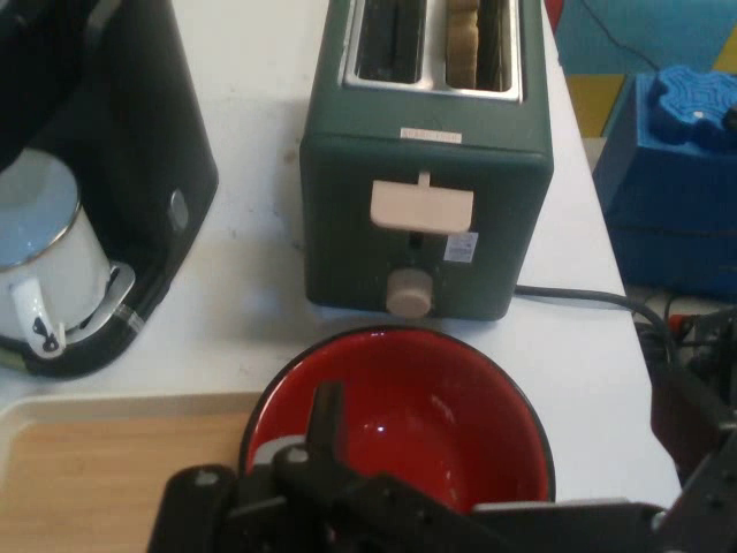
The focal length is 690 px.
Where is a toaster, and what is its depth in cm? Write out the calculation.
Location: (426, 150)
Edge pixels: (299, 160), (552, 160)
Apparent size = 552 - 299 = 253 px
Actual size ~ 12.5 cm
Distance = focal length * actual size / apparent size = 690 * 12.5 / 253 = 34.1 cm
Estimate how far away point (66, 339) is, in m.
0.413
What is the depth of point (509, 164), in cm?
34.0
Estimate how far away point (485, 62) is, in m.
0.430
